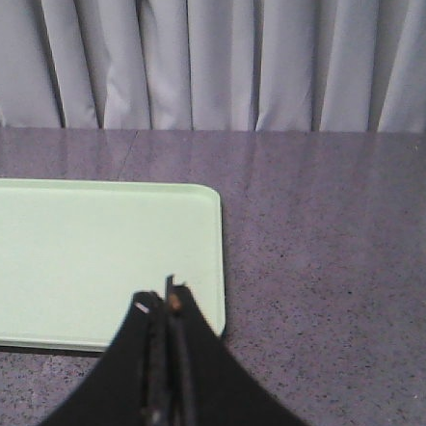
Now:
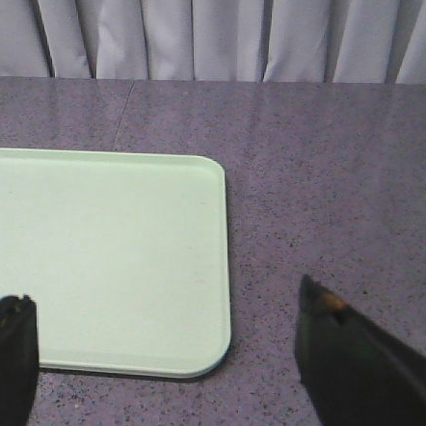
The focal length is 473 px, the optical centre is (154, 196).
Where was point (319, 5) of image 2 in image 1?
[302, 62]
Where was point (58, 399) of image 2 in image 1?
[66, 376]
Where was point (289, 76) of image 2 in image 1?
[279, 126]
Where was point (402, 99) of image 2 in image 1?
[383, 144]
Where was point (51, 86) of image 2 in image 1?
[62, 134]
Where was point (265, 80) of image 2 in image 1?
[257, 129]
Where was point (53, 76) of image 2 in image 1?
[64, 127]
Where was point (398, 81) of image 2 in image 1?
[379, 129]
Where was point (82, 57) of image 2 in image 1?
[91, 110]
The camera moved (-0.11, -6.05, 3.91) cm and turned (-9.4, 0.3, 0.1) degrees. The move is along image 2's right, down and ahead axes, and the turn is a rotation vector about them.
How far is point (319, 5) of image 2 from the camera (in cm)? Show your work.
Same point in image 1: (302, 62)
Lens distortion: small
Corrected for the turn = (302, 62) rotated by (9.4, -0.3, -0.1) degrees = (308, -27)
Shift in y = -27 - 5 = -32 px
Pixels from centre = -27 - 196 = -223 px
Depth = (focal length * move down - pixels from centre * move ahead) / shift = (473 * (-6.05) - (-223) * 3.91) / (-32) = (-2861.65 - (-871.93)) / (-32) = -1989.72 / (-32) = 62.2 cm
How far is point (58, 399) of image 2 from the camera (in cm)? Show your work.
Same point in image 1: (66, 376)
Lens distortion: small
Corrected for the turn = (66, 376) rotated by (9.4, -0.3, -0.1) degrees = (68, 292)
Shift in y = 292 - 399 = -107 px
Pixels from centre = 292 - 196 = 96 px
Depth = (focal length * move down - pixels from centre * move ahead) / shift = (473 * (-6.05) - 96 * 3.91) / (-107) = (-2861.65 - 375.36) / (-107) = -3237.01 / (-107) = 30.3 cm
